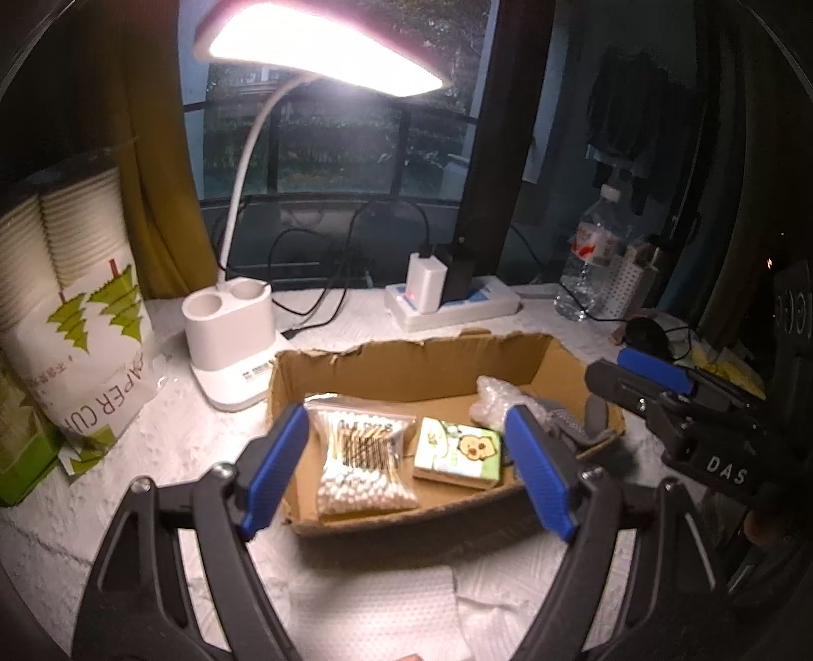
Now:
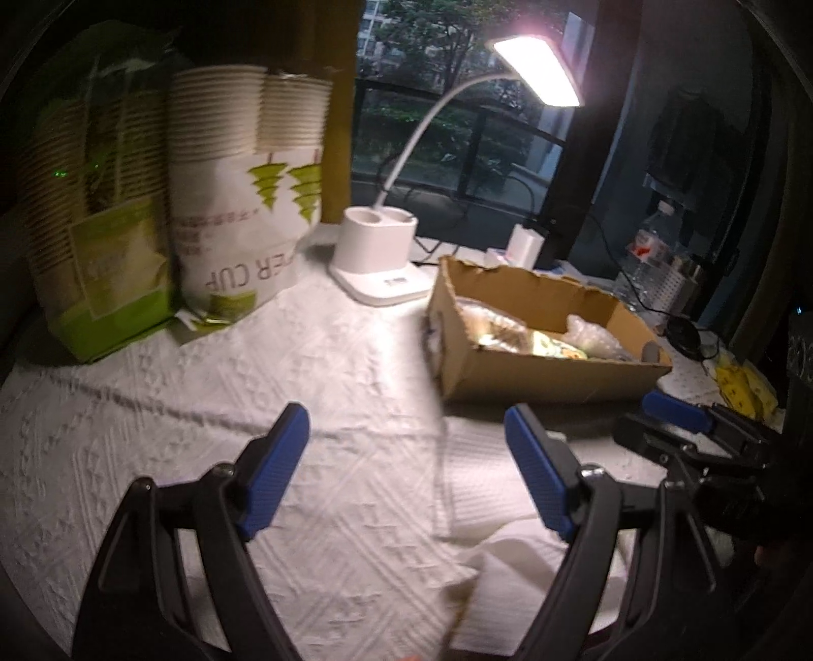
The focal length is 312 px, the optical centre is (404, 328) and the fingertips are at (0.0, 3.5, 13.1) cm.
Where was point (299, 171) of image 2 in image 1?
[102, 293]
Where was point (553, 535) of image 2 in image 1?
out of view
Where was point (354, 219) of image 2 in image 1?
[189, 315]
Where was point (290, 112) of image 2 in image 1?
[72, 232]
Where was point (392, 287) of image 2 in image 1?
[249, 383]
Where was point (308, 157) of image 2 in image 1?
[104, 274]
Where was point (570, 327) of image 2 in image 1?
[480, 395]
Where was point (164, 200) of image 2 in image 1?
[7, 362]
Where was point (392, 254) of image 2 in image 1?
[247, 339]
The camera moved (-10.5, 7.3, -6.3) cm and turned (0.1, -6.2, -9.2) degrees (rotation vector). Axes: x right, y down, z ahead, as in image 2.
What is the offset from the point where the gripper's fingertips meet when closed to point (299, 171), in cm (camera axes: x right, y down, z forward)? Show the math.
In image 1: (102, 293)
Lens distortion: too large to triangulate
Depth by eye ~ 22.6 cm
Right of the camera ~ -8.7 cm
Down from the camera ~ -13.0 cm
From the fingertips = (right, down, depth) - fingertips = (-8.7, -13.0, 22.6) - (0.0, 3.5, 13.1) = (-8.7, -16.5, 9.5) cm
If I closed now, would that point be between the fingertips? no
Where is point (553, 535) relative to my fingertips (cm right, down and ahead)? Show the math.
In image 1: out of view, so can't triangulate
Depth by eye ~ 12.4 cm
Right of the camera ~ 8.0 cm
Down from the camera ~ 11.0 cm
From the fingertips = (right, down, depth) - fingertips = (8.0, 11.0, 12.4) - (0.0, 3.5, 13.1) = (8.0, 7.5, -0.7) cm
If I closed now, would that point be between the fingertips? no
